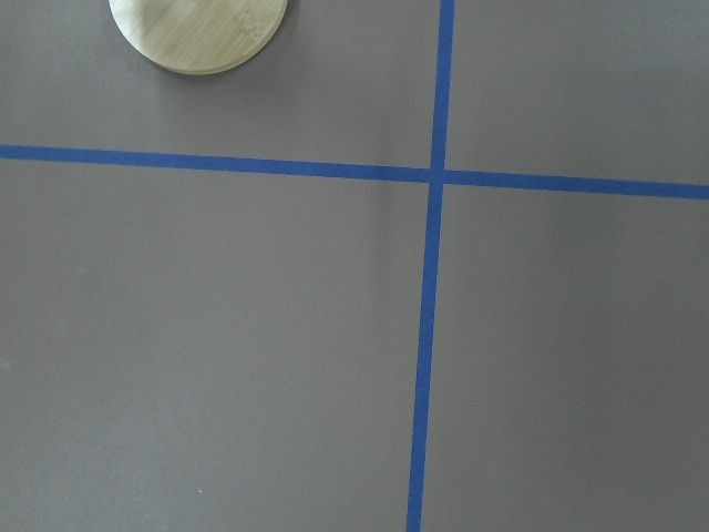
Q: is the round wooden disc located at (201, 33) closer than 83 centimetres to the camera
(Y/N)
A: Y
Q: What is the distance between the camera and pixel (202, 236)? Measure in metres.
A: 0.367 metres
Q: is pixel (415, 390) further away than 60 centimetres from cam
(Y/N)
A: N
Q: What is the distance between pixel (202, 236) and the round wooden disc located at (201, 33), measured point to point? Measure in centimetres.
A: 13.9 centimetres
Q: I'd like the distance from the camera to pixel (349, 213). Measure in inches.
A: 14.3 inches
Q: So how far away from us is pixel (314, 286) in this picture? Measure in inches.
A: 14.3 inches
